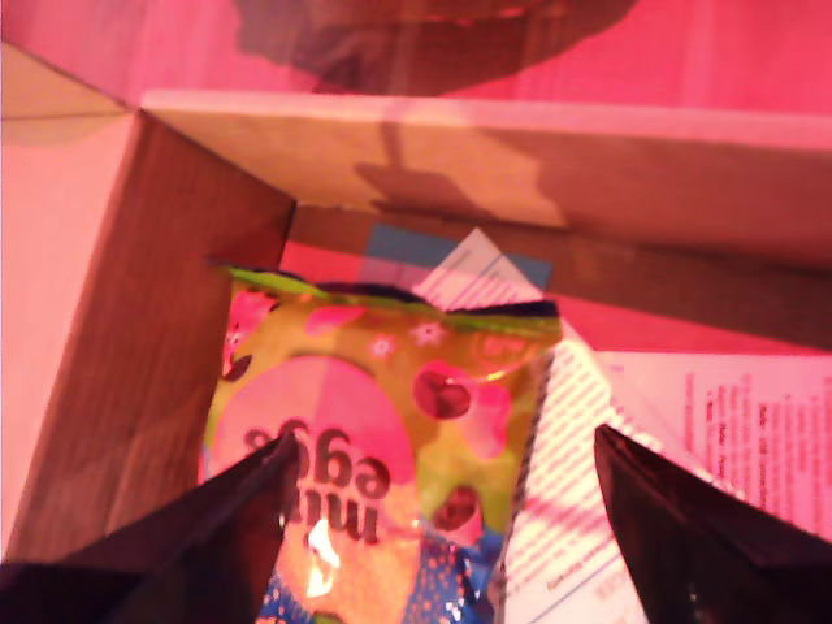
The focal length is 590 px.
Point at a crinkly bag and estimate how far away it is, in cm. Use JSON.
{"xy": [408, 402], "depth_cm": 13.9}
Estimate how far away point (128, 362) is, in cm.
16.4
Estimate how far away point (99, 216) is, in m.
0.15
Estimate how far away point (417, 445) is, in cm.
13.7
